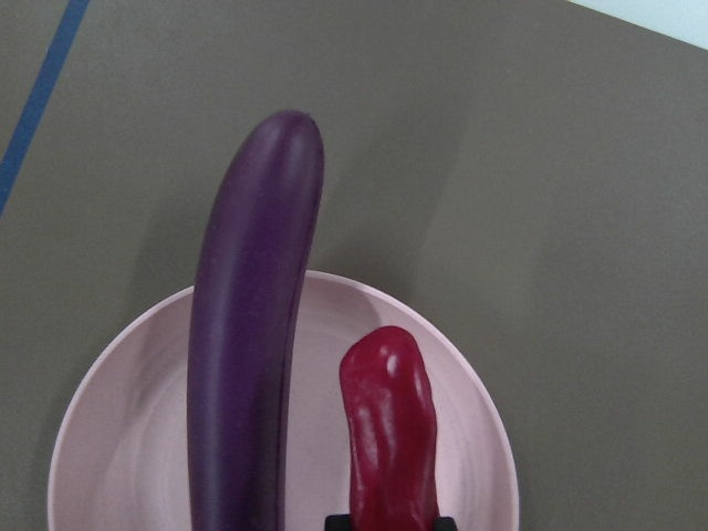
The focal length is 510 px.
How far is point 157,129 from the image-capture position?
25.8 cm

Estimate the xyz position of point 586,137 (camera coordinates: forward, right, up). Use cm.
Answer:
(25.3, 11.5, 6.4)

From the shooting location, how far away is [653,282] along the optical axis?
24.9cm

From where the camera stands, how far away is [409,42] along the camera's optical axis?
25.8 cm

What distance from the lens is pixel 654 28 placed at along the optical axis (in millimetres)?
256

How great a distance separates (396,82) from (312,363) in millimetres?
145

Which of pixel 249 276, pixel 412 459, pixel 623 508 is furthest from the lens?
pixel 623 508

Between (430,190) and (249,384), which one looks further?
(430,190)

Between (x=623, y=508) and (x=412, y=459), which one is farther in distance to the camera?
(x=623, y=508)

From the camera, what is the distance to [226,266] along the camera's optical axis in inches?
7.19

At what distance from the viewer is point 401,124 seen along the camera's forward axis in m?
0.255

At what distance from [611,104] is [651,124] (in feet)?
0.072

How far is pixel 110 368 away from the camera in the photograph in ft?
0.740

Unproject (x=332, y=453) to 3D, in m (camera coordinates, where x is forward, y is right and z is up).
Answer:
(0.244, -0.010, -0.088)

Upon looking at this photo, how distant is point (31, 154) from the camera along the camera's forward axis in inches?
10.18

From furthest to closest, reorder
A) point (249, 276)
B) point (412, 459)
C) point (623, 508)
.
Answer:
point (623, 508) > point (249, 276) > point (412, 459)

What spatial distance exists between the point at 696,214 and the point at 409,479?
201mm

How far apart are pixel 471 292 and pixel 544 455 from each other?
0.279ft

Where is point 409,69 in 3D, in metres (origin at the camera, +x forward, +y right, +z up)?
(0.257, 0.028, 0.099)

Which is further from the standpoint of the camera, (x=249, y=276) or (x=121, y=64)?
(x=121, y=64)

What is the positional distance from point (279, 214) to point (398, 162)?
92 mm

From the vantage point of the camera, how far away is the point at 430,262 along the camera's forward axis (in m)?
0.251

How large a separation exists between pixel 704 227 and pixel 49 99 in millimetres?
333
